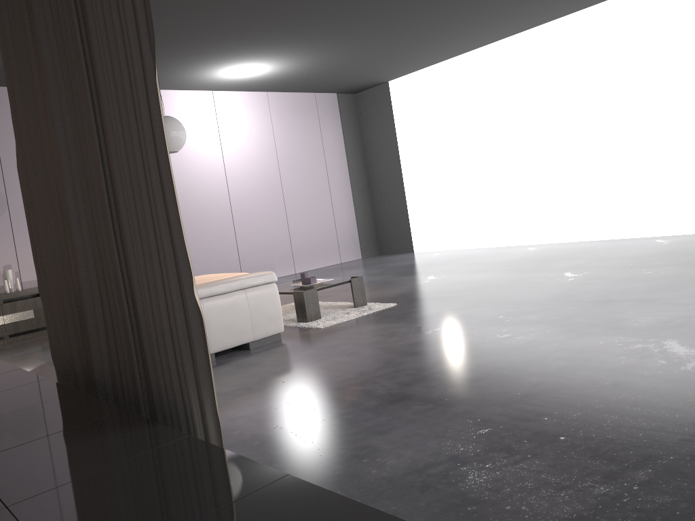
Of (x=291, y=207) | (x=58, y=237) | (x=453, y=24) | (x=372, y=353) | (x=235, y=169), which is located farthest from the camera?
(x=291, y=207)

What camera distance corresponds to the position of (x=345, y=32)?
7.15 m

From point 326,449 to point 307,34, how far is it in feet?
18.5

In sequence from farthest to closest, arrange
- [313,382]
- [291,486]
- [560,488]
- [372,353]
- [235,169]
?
[235,169], [372,353], [313,382], [560,488], [291,486]

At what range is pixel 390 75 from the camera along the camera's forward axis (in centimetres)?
996

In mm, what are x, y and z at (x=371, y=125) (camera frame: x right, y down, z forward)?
(436, -1900, 10874)

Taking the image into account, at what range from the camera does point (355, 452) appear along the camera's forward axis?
2.25m

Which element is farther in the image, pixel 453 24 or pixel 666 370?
pixel 453 24

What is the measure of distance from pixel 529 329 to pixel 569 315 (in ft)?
1.30

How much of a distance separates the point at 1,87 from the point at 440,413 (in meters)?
7.00

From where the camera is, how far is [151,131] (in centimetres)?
208

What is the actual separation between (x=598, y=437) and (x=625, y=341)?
1.25 m

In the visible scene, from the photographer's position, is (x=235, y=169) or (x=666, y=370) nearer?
(x=666, y=370)

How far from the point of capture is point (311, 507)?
1.25 meters

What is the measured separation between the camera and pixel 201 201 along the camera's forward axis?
8843mm

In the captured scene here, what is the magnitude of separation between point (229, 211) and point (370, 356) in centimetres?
591

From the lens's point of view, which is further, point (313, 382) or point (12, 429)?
point (313, 382)

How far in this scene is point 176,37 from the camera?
641 cm

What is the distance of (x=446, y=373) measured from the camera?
10.1 feet

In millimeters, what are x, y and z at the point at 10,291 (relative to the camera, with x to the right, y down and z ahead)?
(-3895, 700, 6948)

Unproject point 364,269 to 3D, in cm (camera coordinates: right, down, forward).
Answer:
(25, 57, 887)

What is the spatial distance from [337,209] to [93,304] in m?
7.82

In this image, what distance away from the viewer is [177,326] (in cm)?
210
